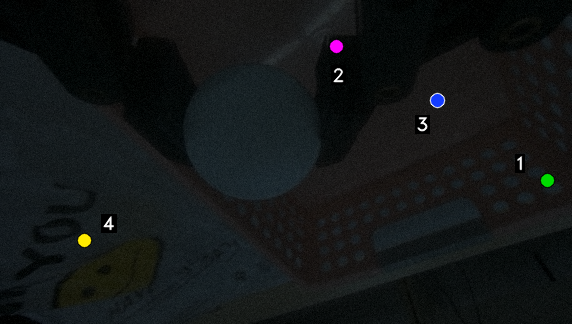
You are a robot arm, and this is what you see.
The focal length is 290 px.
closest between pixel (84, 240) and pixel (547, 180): pixel (547, 180)
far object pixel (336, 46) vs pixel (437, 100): pixel (437, 100)
